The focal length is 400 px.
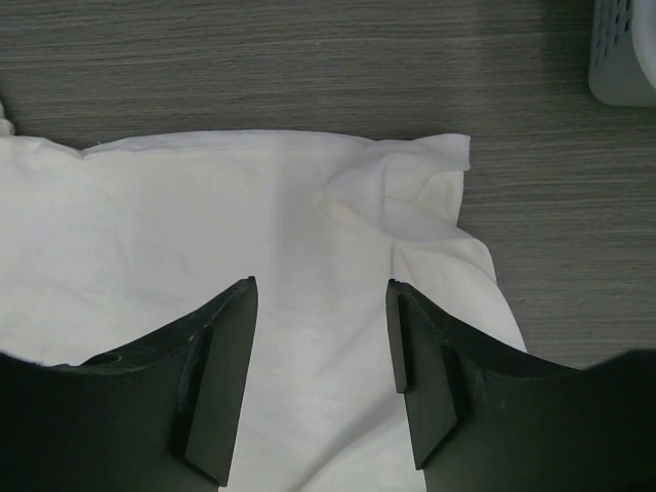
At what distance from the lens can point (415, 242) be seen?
26.0 cm

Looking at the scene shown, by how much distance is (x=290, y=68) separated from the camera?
0.858 ft

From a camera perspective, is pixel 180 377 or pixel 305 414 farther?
pixel 305 414

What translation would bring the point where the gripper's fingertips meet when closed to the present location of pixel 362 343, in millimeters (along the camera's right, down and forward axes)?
(24, 47, 114)

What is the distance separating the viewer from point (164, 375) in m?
0.070

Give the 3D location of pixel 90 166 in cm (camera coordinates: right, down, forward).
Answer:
(-15.9, -5.2, 26.5)

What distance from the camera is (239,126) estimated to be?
10.43 inches

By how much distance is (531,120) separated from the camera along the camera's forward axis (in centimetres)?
25.4

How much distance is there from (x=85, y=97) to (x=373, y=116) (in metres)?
0.195

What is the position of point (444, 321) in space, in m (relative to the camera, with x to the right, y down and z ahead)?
(0.030, 0.020, 0.103)

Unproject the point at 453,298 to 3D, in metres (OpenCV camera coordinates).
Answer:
(0.080, 0.035, 0.259)

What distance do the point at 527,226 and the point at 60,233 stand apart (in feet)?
1.019

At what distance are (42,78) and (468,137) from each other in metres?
0.287

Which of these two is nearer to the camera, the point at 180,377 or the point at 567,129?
the point at 180,377

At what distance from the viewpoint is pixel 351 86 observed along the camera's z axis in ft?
0.852

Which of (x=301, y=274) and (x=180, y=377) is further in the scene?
(x=301, y=274)

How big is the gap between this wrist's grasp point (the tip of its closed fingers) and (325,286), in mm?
115

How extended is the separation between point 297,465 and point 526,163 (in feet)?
0.820

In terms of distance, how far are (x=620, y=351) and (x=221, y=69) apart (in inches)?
12.52

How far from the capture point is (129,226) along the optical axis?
26.9 cm

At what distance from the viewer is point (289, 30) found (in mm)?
261

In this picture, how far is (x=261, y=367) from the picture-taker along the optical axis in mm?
268

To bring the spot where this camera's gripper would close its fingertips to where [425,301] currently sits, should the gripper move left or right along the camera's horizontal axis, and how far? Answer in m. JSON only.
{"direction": "right", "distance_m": 0.032}

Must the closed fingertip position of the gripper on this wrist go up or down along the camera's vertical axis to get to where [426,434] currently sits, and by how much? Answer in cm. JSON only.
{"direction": "down", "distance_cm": 2.9}

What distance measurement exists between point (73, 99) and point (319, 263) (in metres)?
0.201
